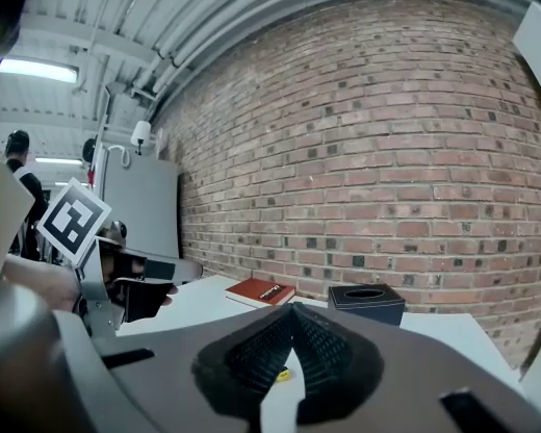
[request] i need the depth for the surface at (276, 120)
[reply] The camera is 26.3 inches from the surface at (276, 120).
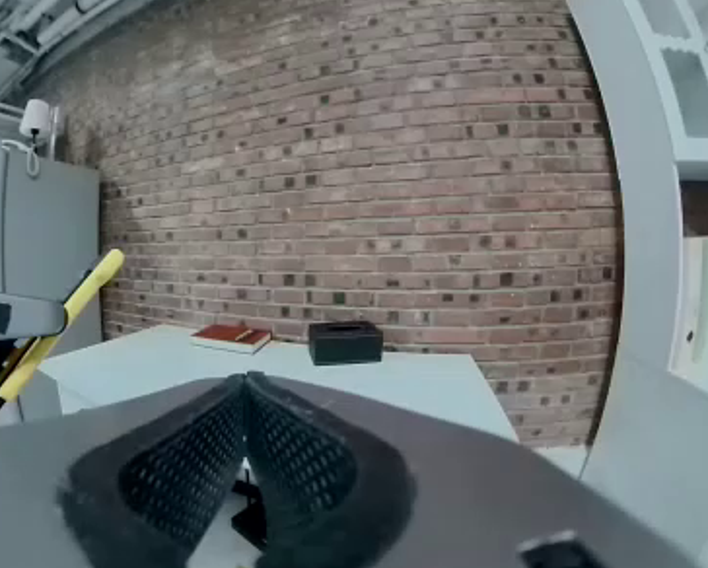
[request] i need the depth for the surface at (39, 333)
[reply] The camera is 4.8 inches from the surface at (39, 333).
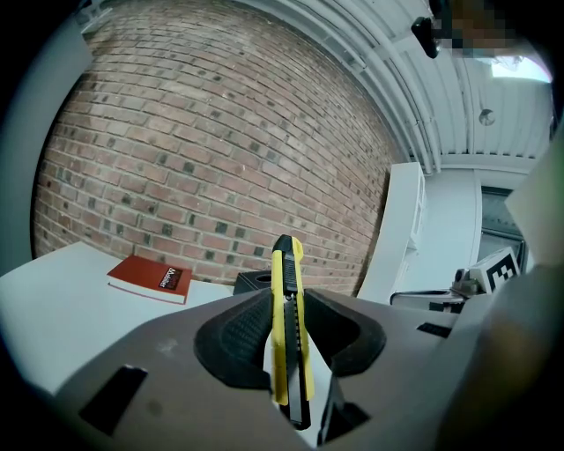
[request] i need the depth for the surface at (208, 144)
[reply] The camera is 15.7 inches from the surface at (208, 144).
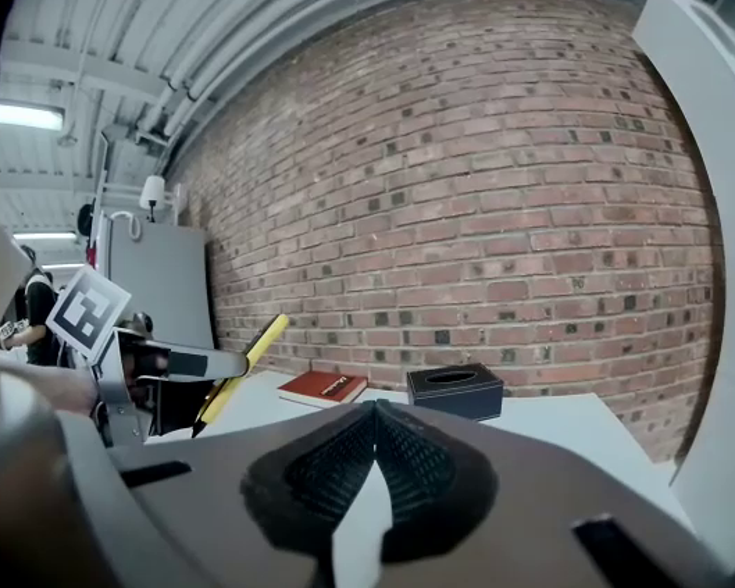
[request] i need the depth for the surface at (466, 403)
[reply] The camera is 15.3 inches from the surface at (466, 403).
